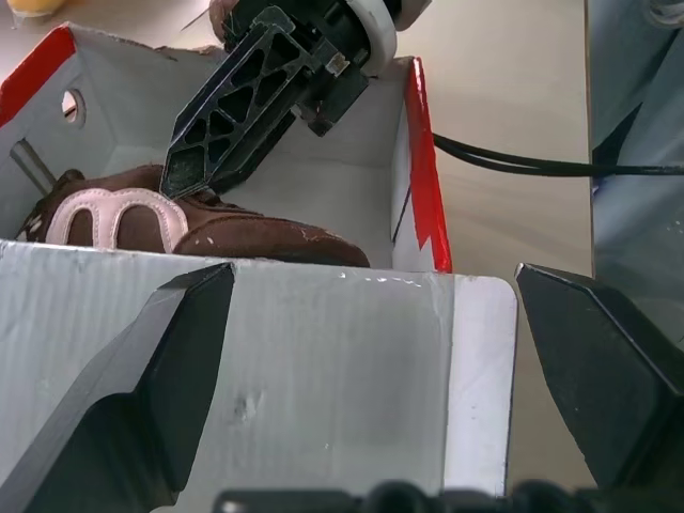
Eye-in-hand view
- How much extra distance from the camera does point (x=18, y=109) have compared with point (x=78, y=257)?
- 0.057 metres
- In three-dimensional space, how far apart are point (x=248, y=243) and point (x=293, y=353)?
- 0.044 metres
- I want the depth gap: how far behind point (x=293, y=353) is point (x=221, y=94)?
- 0.033 metres
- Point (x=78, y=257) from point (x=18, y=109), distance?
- 0.105 metres
